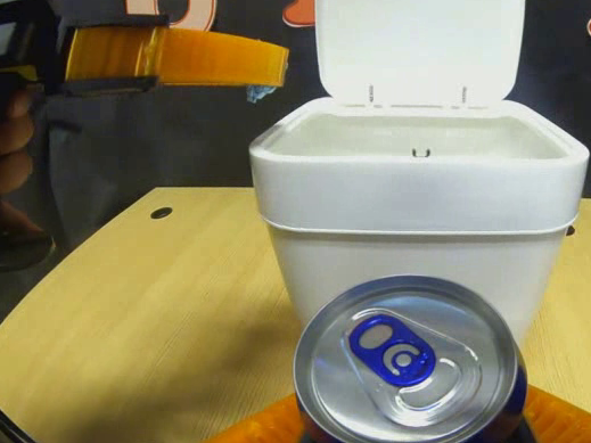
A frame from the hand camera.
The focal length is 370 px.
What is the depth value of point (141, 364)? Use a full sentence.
The camera is separated from point (141, 364) by 0.408 m.

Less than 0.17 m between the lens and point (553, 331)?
no

